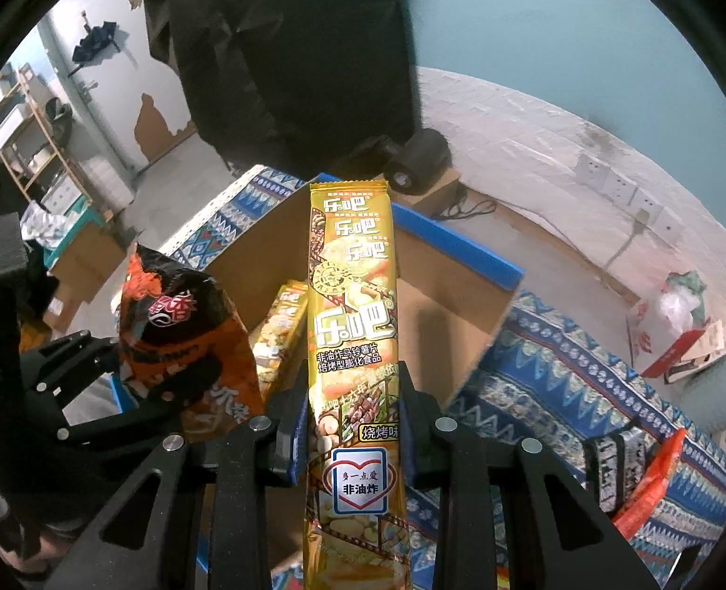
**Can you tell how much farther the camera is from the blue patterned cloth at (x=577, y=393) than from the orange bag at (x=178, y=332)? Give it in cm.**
about 10.6 centimetres

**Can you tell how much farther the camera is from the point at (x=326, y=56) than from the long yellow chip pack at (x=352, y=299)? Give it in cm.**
about 35.9 centimetres

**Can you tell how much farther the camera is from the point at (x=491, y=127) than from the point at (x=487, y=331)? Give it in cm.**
about 37.9 centimetres

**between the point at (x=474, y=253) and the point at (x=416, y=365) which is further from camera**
the point at (x=416, y=365)

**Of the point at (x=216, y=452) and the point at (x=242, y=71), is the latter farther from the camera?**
yes

